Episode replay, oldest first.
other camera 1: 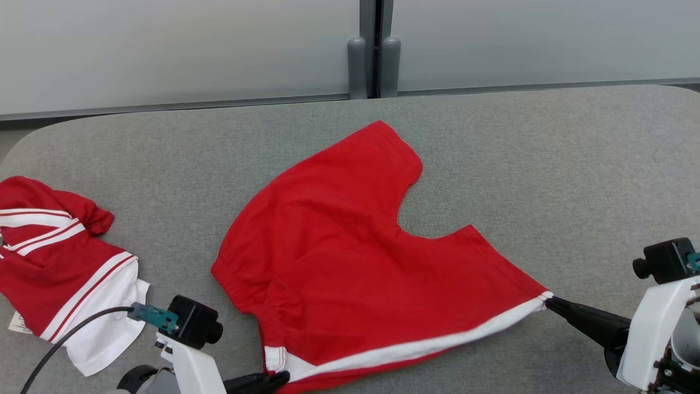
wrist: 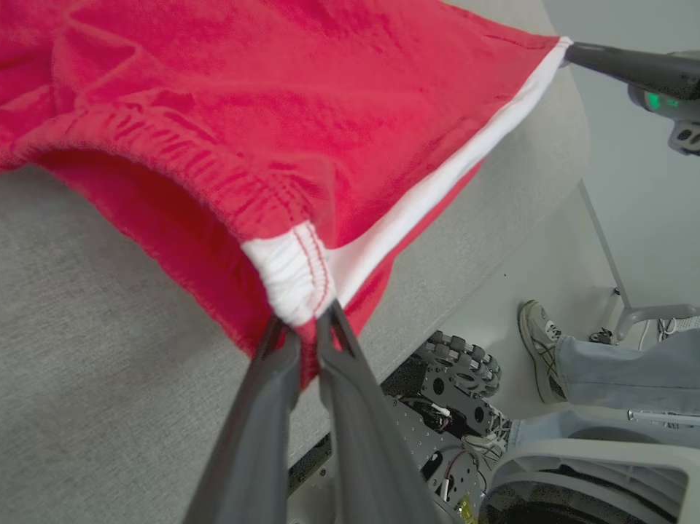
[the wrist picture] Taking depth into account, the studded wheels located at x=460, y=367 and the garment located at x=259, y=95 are 17.1 in apart.
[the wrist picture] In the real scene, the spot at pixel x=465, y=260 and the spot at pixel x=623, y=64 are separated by 6.6 in, point to point.
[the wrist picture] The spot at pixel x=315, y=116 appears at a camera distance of 7.7 in.
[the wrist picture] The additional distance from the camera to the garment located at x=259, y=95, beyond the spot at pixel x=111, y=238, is 1.4 in.
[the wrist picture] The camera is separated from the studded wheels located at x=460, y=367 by 19.4 in.
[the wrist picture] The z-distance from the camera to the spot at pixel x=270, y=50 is 7.4 in.
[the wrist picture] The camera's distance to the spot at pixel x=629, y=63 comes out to 9.4 in.
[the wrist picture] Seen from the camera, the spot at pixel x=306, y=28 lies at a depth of 8.1 in.
